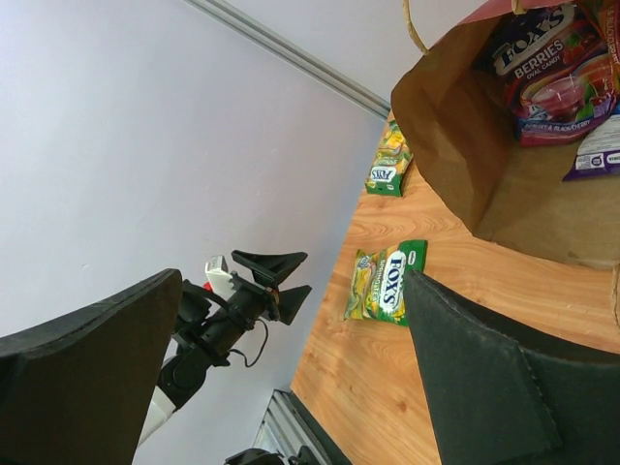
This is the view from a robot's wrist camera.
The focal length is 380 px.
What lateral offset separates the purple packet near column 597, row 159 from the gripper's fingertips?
Right: 303 mm

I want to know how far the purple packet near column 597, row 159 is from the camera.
381 mm

